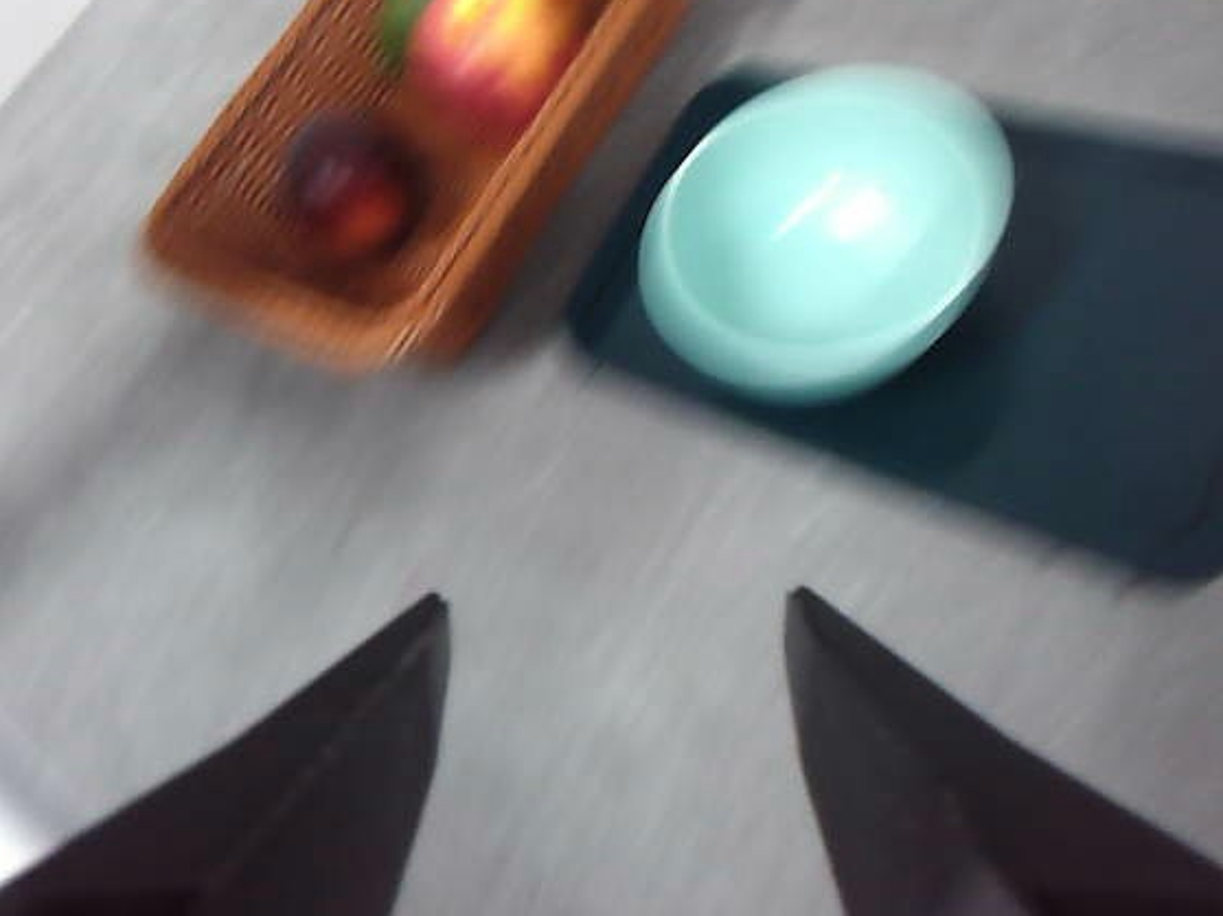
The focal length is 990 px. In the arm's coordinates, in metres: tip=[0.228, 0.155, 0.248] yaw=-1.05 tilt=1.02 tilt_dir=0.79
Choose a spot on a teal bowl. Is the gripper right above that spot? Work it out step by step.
Teal bowl: at (825, 235)
Where the gripper would land: (907, 873)
Offset right in the image ~ 0.008 m, after correcting for the viewing angle (in raw pixels, the point is left of the landing spot)
Offset up in the image ~ 0.229 m
Image right, in the arm's axes = (cos(yaw), sin(yaw)) = (cos(-1.05), sin(-1.05)) = (0.498, -0.867)
Image up, in the arm's axes = (-sin(yaw), cos(yaw)) = (0.867, 0.498)
Move = offset right * image right + offset up * image up = 0.008 * (0.498, -0.867) + 0.229 * (0.867, 0.498) = (0.203, 0.107) m
Goal = tip + move = (0.228, 0.155) + (0.203, 0.107) = (0.431, 0.262) m
Distance to move = sqrt(0.203**2 + 0.107**2) = 0.229 m
Lined up (within 0.02 m)? 0.229 >= 0.02, so no
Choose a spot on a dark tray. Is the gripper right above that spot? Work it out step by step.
Dark tray: at (1103, 406)
Where the gripper would land: (907, 873)
Offset right in the image ~ 0.089 m
Offset up in the image ~ 0.138 m
Image right, in the arm's axes = (cos(yaw), sin(yaw)) = (cos(-1.05), sin(-1.05)) = (0.498, -0.867)
Image up, in the arm's axes = (-sin(yaw), cos(yaw)) = (0.867, 0.498)
Move = offset right * image right + offset up * image up = 0.089 * (0.498, -0.867) + 0.138 * (0.867, 0.498) = (0.164, -0.008) m
Goal = tip + move = (0.228, 0.155) + (0.164, -0.008) = (0.392, 0.147) m
Distance to move = sqrt(0.164**2 + (-0.008)**2) = 0.164 m
Lined up (within 0.02 m)? 0.164 >= 0.02, so no
